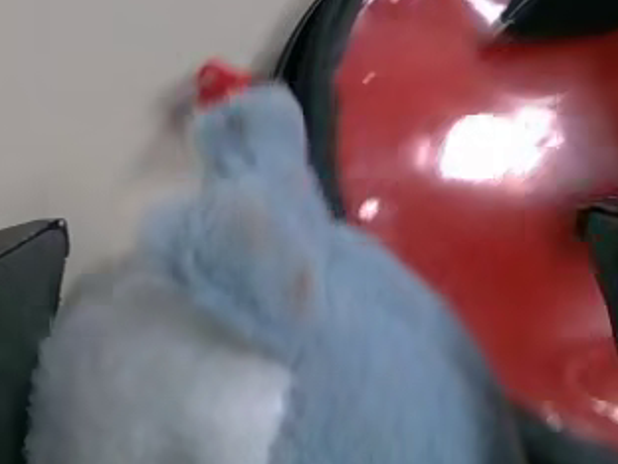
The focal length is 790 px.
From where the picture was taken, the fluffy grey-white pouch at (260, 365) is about 3 inches away.
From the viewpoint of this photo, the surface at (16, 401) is 3 inches away.
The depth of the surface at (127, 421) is 3 inches.
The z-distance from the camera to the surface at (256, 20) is 7 inches.
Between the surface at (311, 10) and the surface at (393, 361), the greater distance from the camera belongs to the surface at (311, 10).
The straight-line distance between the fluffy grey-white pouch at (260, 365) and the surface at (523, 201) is 4 inches.
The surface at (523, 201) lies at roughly 6 inches from the camera.
